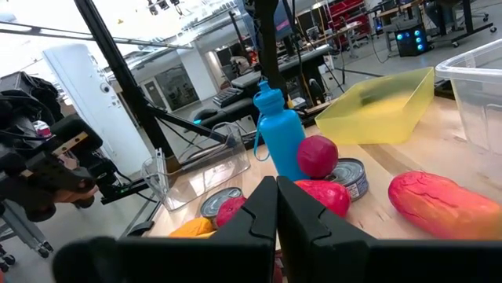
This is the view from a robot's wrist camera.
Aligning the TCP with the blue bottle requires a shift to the right.
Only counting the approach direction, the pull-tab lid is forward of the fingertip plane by 33.3 cm.
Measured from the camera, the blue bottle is 43.0 cm away.
